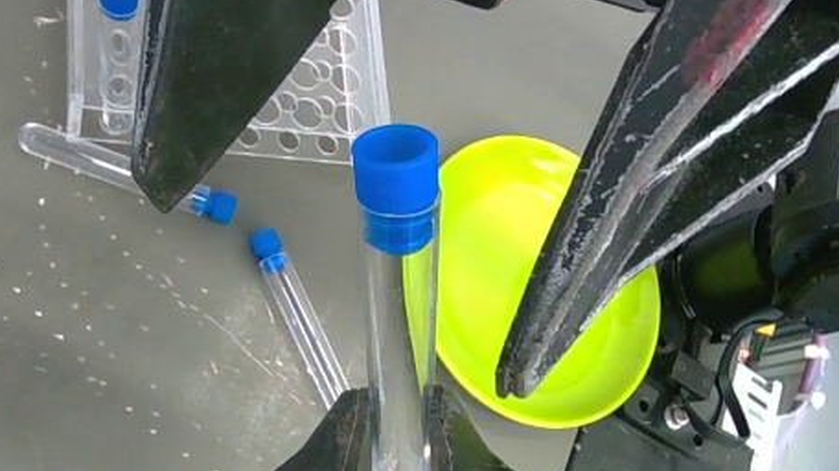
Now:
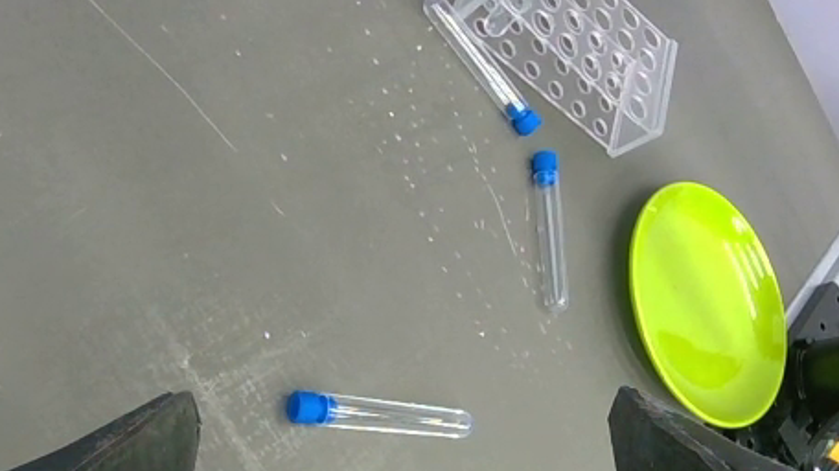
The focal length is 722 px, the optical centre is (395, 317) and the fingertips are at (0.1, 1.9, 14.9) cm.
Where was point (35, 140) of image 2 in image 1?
out of view
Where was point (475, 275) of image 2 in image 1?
[227, 434]
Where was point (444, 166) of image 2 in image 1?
[135, 330]
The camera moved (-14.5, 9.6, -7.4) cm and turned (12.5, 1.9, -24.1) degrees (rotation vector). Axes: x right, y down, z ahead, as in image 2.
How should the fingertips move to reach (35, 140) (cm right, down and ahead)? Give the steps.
In image 1: out of view, so can't triangulate
Estimated depth ≈ 25.2 cm
Right of the camera ≈ -12.7 cm
Down from the camera ≈ -6.3 cm
Offset = (right, down, depth) − fingertips = (-12.7, -6.3, 25.2) − (0.1, 1.9, 14.9) = (-12.8, -8.2, 10.3) cm
If I closed now, would that point be between the fingertips? no
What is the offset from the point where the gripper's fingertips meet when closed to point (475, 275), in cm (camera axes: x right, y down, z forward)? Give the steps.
In image 1: (227, 434)
Lens distortion: small
Without the rotation = (227, 434) rotated by (-12.5, -1.9, 24.1) degrees = (124, 510)
Shift in x = 124 − 475 = -351 px
Pixels from centre = 124 − 395 = -271 px
Depth = (focal length × move right − pixels from centre × move ahead) ÷ shift = (722 × (-14.5) − (-271) × (-7.4)) ÷ (-351) = (-10469 − 2005.4) ÷ (-351) = -12474.4 ÷ (-351) = 35.5 cm
Right of the camera = (x − centre x) × depth ÷ focal length = (475 − 395) × 35.5 ÷ 722 = 3.9 cm
Down from the camera = (y − centre y) × depth ÷ focal length = (275 − 317) × 35.5 ÷ 722 = -2.1 cm
Offset = (right, down, depth) − fingertips = (3.9, -2.1, 35.5) − (0.1, 1.9, 14.9) = (3.8, -4.0, 20.6) cm
If I closed now, would that point be between the fingertips? no
